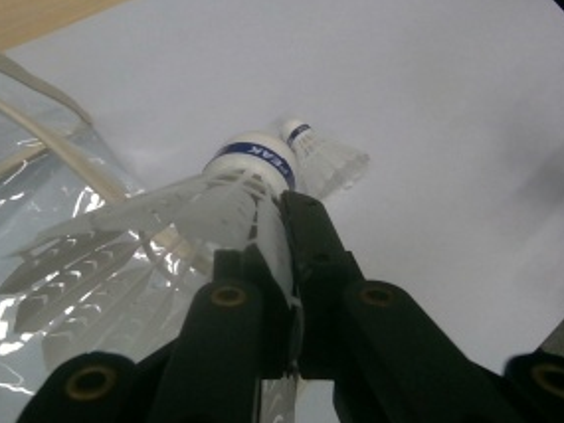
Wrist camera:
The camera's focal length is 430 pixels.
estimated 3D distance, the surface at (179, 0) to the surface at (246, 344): 43.2 centimetres
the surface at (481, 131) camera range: 48.5 centimetres
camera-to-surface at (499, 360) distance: 41.7 centimetres
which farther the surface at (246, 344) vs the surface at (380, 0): the surface at (380, 0)
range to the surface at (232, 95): 40.4 centimetres
